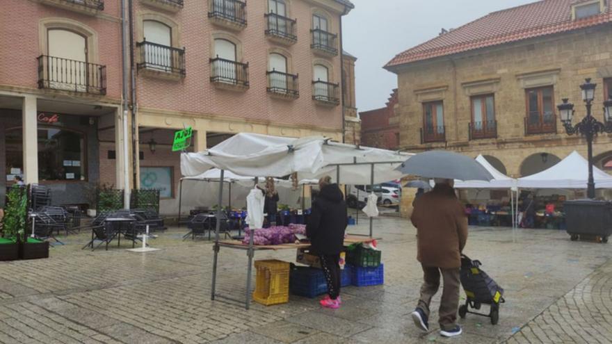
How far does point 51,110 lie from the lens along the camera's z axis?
1791 centimetres

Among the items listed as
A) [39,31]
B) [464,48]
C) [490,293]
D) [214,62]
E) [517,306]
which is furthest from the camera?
[464,48]

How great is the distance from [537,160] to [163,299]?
22.4 m

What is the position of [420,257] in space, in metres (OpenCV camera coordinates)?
(1.25, 0.93, 5.29)

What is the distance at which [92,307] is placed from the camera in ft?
20.4

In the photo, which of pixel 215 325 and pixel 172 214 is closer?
pixel 215 325

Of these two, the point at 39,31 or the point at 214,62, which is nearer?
the point at 39,31

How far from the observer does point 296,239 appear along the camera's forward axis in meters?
6.95

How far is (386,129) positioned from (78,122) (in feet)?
90.8

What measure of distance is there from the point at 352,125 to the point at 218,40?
618 inches

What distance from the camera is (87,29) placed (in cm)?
1683

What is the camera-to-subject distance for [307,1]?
80.0 feet

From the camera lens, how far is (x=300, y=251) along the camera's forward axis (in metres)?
7.34

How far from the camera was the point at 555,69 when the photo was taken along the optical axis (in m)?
21.8

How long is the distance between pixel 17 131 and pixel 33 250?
9761 millimetres

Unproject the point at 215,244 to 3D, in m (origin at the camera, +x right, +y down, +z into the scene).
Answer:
(-1.27, 1.03, 6.84)

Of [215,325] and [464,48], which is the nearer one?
[215,325]

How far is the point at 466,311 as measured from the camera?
584 centimetres

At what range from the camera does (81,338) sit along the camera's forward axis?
5000mm

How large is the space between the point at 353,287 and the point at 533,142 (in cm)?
1800

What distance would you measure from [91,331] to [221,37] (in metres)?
17.2

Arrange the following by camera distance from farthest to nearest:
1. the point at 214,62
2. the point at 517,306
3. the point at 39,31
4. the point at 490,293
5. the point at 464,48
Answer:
the point at 464,48
the point at 214,62
the point at 39,31
the point at 517,306
the point at 490,293

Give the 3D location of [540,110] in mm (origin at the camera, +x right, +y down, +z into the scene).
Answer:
(10770, -2808, 22266)
